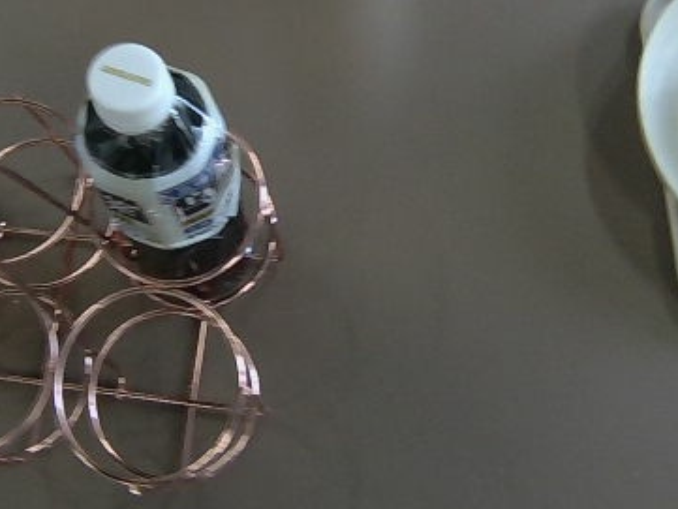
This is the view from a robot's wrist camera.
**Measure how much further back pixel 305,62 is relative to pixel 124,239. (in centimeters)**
Looks like 10.4 centimetres.

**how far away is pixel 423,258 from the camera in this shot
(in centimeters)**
Roughly 51.3 centimetres from the viewpoint.

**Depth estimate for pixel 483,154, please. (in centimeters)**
Looks like 52.9 centimetres.

